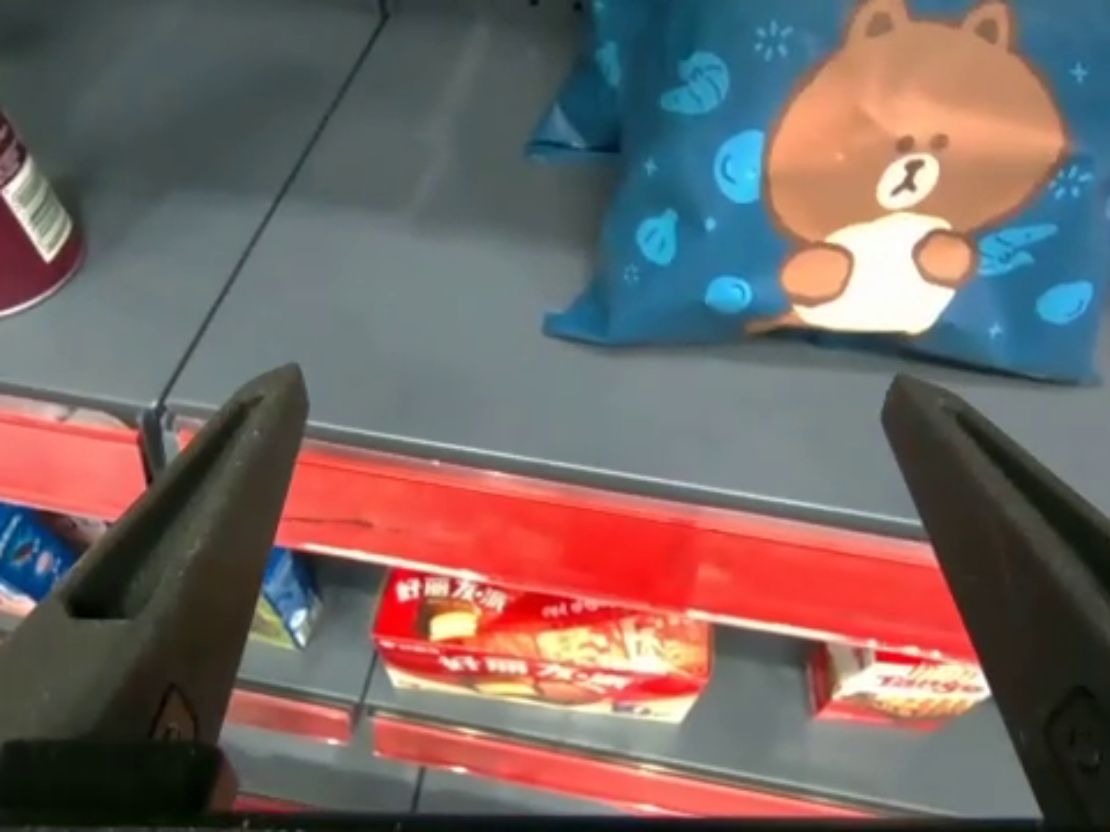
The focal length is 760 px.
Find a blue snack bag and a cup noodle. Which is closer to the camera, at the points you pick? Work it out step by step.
Blue snack bag: at (579, 130), depth ≈ 34.7 cm
Cup noodle: at (482, 639), depth ≈ 53.2 cm
Depths: 34.7 < 53.2
Answer: blue snack bag
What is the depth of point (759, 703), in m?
0.612
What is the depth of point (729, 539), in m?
0.247
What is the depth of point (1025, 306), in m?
0.250
